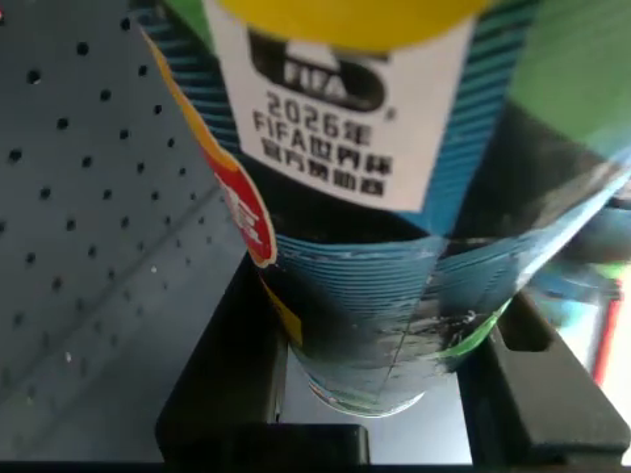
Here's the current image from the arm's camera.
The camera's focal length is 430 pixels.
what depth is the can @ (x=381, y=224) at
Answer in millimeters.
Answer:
about 47 mm
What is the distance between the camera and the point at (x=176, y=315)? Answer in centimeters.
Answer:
about 29.9 cm
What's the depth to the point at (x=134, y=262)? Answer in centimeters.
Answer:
about 24.6 cm
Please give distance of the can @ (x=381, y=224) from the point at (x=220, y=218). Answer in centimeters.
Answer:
about 27.0 cm
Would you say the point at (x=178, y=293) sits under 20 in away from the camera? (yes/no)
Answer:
yes
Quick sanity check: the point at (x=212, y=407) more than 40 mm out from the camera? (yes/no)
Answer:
yes
